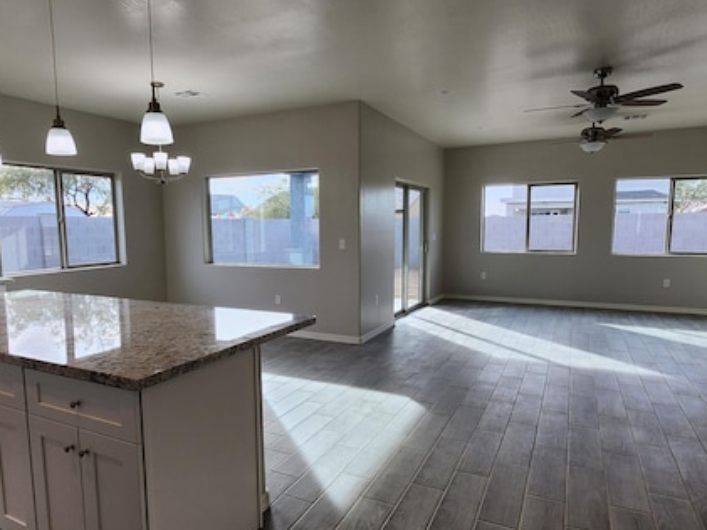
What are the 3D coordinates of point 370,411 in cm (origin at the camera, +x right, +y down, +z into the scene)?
(12, 113, 354)

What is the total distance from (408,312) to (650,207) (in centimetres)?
422

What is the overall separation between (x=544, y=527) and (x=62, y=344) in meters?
2.33

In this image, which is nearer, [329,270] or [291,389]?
[291,389]

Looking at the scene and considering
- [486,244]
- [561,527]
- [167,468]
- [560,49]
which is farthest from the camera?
[486,244]

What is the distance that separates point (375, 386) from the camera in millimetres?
4099

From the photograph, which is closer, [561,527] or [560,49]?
[561,527]

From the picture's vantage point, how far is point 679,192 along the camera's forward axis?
7.40 metres

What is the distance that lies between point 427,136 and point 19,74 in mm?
5422

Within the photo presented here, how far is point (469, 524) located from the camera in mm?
2232

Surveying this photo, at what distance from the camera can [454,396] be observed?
12.7 ft

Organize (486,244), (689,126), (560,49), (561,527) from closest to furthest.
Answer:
(561,527), (560,49), (689,126), (486,244)

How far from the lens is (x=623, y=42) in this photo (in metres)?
3.77

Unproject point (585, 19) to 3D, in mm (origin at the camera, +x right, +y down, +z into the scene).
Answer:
(1620, -1722, 3334)

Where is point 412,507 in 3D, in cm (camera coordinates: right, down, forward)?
(30, 125, 236)

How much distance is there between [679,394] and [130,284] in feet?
20.8

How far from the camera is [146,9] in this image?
3001mm

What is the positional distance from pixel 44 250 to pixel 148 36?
323 cm

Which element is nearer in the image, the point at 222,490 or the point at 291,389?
the point at 222,490

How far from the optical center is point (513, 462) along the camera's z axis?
2.82 meters

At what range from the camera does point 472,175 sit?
28.1 ft

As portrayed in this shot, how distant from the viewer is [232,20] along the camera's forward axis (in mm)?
3202

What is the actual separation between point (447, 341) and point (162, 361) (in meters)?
4.48
